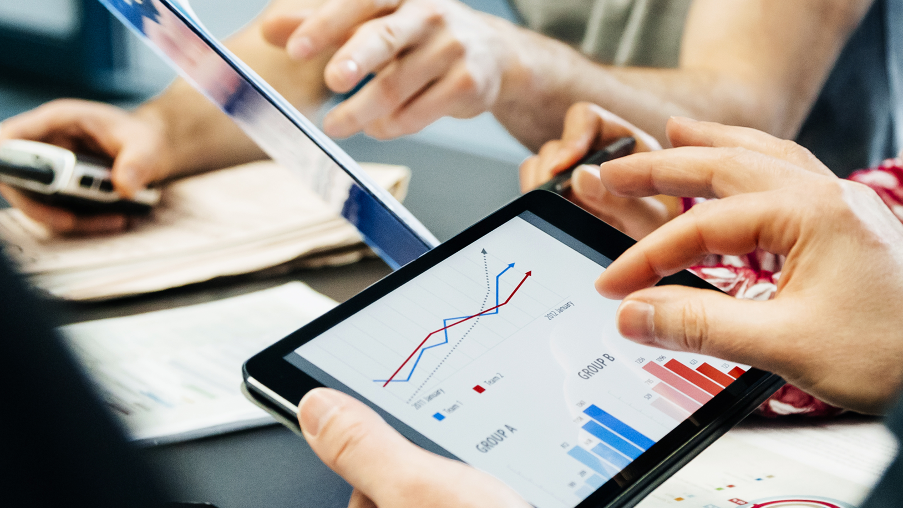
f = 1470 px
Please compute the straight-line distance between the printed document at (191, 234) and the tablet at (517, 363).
~43 centimetres.
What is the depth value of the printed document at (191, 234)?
~102 centimetres.
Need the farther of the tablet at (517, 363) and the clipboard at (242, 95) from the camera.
The clipboard.
